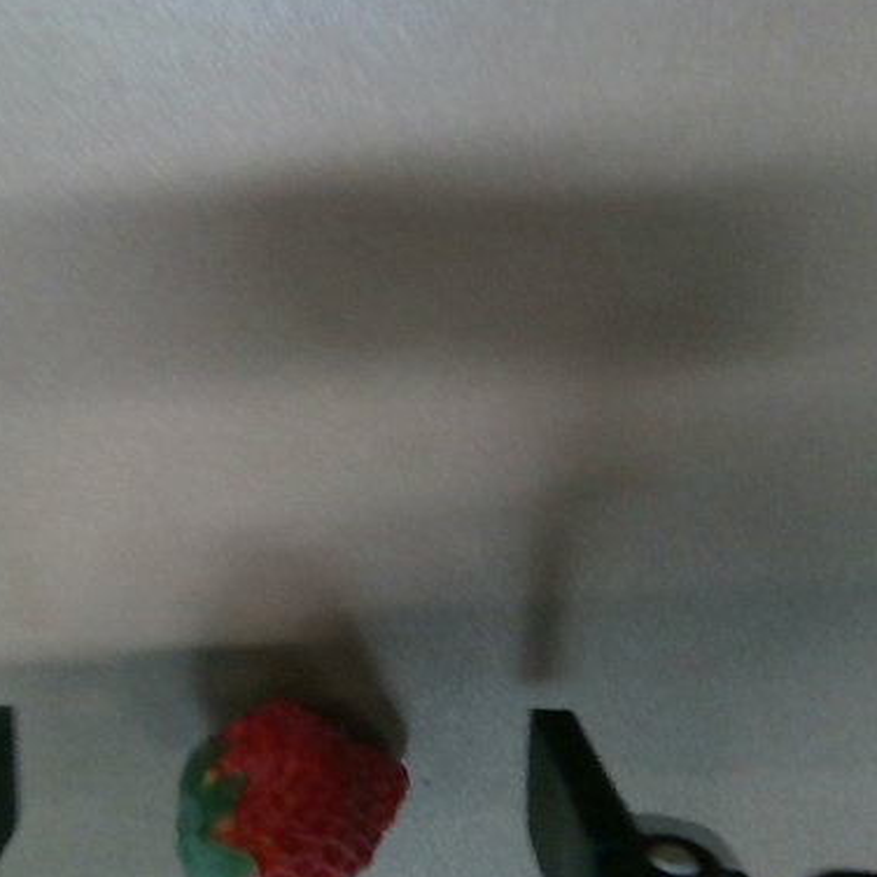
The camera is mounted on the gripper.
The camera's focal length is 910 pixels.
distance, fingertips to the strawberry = 0.03 m
